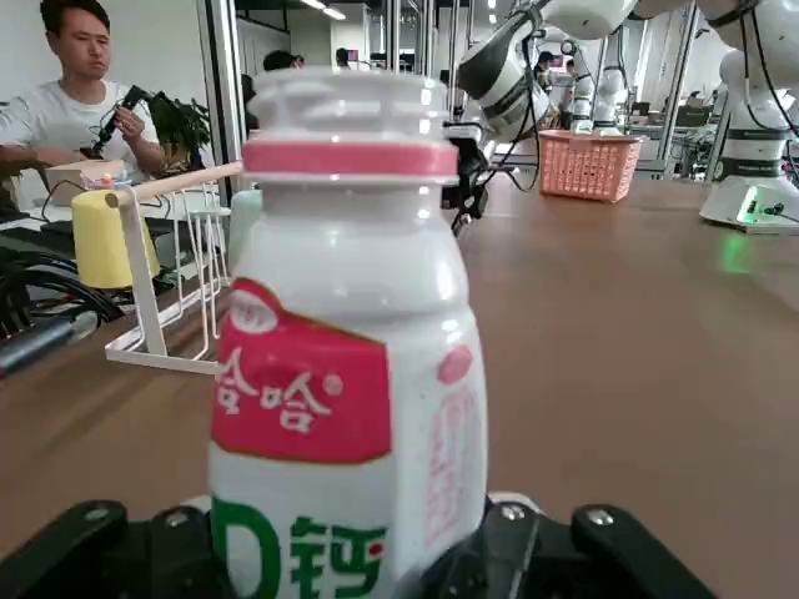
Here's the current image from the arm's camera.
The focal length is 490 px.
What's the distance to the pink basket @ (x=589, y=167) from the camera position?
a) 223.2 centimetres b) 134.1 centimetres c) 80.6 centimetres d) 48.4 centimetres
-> b) 134.1 centimetres
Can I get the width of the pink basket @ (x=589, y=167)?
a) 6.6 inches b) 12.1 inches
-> a) 6.6 inches
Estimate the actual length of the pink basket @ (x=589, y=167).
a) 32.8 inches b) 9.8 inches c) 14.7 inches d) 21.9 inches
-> b) 9.8 inches
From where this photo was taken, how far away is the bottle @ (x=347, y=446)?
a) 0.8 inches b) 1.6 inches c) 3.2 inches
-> c) 3.2 inches
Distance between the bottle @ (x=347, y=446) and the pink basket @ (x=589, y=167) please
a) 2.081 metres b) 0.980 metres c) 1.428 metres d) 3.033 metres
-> c) 1.428 metres
